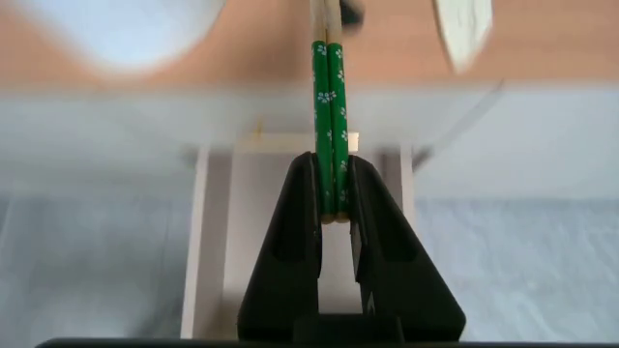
1. Which is nearer to the camera, would you say: the point at 49,269 or the point at 471,32?
[A] the point at 49,269
[B] the point at 471,32
[B] the point at 471,32
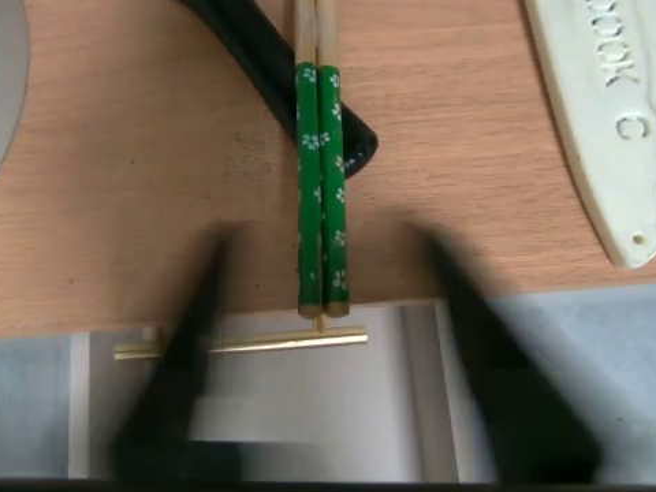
2. Which is nearer to the camera, would you say: the point at 15,450 or the point at 323,459?
[A] the point at 15,450
[B] the point at 323,459
[B] the point at 323,459
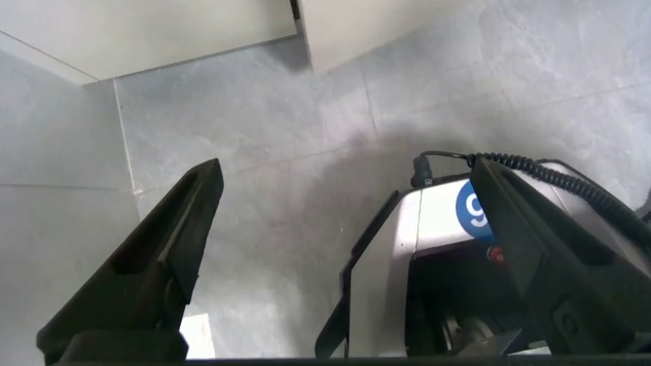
3. Which is nearer to the camera, would you say: the point at 92,154 or the point at 124,32?
[A] the point at 124,32
[B] the point at 92,154
[A] the point at 124,32
